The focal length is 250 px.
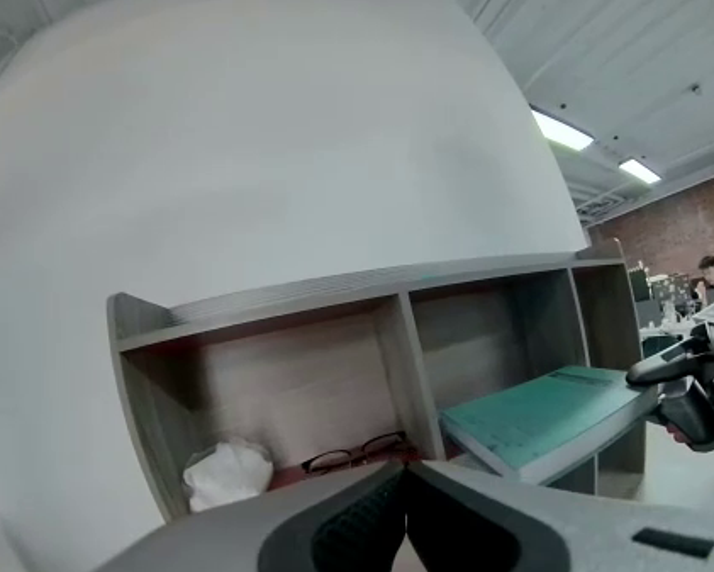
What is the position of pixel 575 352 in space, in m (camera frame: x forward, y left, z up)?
(0.325, -0.365, -0.097)

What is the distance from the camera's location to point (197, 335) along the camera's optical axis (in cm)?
24.8

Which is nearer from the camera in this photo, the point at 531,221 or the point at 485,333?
the point at 485,333

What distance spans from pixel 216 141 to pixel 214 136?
1.5cm

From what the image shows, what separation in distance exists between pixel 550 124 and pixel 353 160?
76.07 inches

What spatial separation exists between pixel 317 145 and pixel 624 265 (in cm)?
68.5

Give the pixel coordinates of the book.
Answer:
[558,413]

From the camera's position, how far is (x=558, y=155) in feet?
7.788

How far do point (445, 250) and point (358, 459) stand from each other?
37.3cm

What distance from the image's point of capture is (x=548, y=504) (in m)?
0.044

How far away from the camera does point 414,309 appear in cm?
41.6

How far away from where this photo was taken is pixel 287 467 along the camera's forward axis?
310mm

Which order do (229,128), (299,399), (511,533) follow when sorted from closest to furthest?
(511,533) → (299,399) → (229,128)

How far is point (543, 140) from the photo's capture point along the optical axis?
0.632 meters

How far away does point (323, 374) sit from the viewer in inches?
14.14

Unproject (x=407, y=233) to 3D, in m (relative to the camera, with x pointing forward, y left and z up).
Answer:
(0.447, -0.087, 0.094)

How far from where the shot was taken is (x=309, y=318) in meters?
0.321

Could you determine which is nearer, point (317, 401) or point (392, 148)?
point (317, 401)
